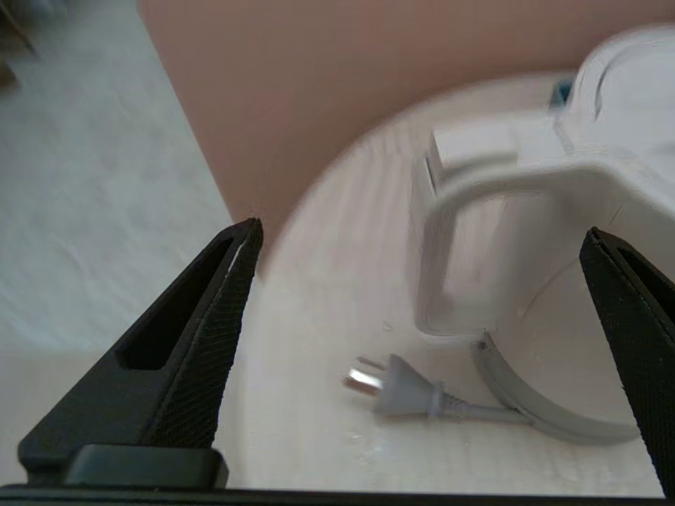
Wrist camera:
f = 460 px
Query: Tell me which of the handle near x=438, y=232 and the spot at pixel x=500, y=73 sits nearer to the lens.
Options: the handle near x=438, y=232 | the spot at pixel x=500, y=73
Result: the handle near x=438, y=232
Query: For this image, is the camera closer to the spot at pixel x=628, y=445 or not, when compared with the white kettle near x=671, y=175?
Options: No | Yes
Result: No
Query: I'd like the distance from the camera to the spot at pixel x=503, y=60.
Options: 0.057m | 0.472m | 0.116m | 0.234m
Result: 0.472m
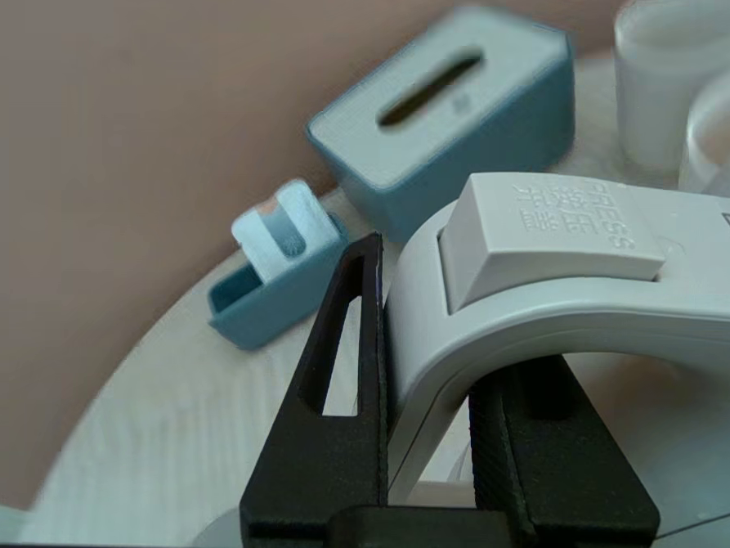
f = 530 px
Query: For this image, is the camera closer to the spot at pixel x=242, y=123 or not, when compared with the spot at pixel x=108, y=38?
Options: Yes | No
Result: No
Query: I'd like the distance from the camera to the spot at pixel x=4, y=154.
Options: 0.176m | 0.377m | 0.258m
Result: 0.377m
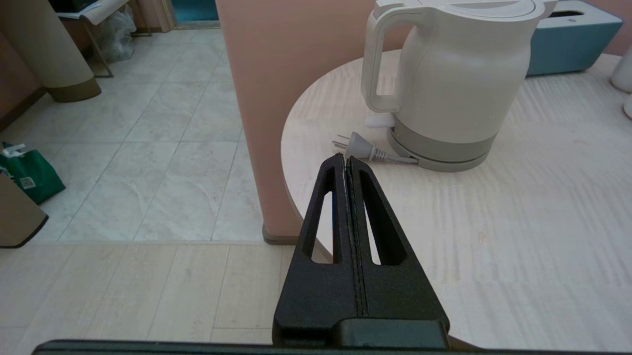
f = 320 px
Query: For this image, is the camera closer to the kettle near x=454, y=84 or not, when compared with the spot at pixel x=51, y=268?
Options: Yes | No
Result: Yes
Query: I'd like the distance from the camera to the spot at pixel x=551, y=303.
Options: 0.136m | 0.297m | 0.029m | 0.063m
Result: 0.297m
